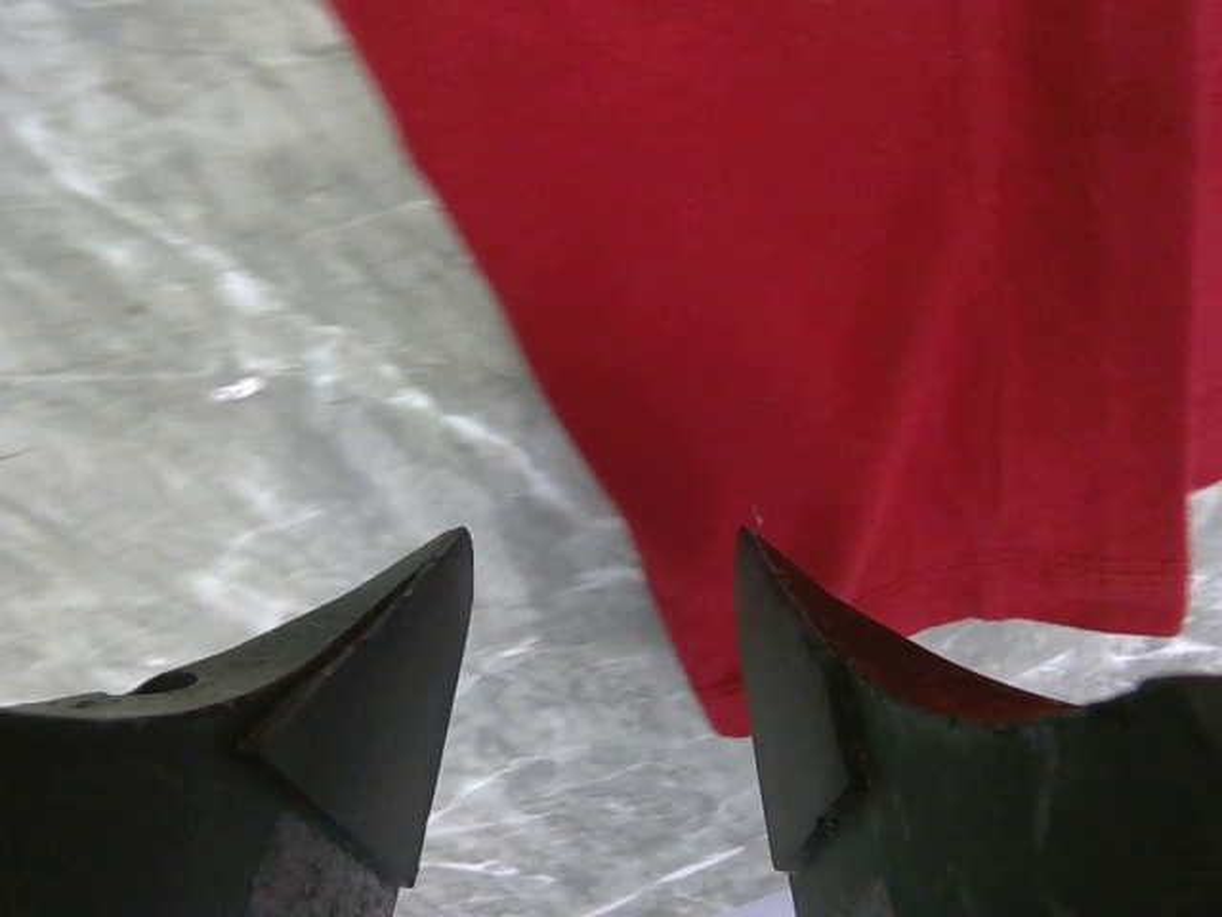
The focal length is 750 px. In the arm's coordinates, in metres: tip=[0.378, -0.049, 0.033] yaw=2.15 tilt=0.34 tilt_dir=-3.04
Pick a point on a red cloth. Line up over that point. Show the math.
Red cloth: pixel (846, 276)
Going straight down, the gripper lands at: (588, 487)
Error right in the picture ~ 0.048 m
Error up in the picture ~ 0.049 m
Picture right, in the arm's axes = (cos(yaw), sin(yaw)) = (cos(2.15), sin(2.15)) = (-0.547, 0.837)
Picture up, in the arm's axes = (-sin(yaw), cos(yaw)) = (-0.837, -0.547)
Move = error right * picture right + error up * picture up = 0.048 * (-0.547, 0.837) + 0.049 * (-0.837, -0.547) = (-0.067, 0.013) m
New position = tip + move = (0.378, -0.049) + (-0.067, 0.013) = (0.311, -0.036) m
Distance to move = sqrt((-0.067)**2 + 0.013**2) = 0.068 m
Lined up before the move (within 0.02 m)? 0.068 >= 0.02, so no
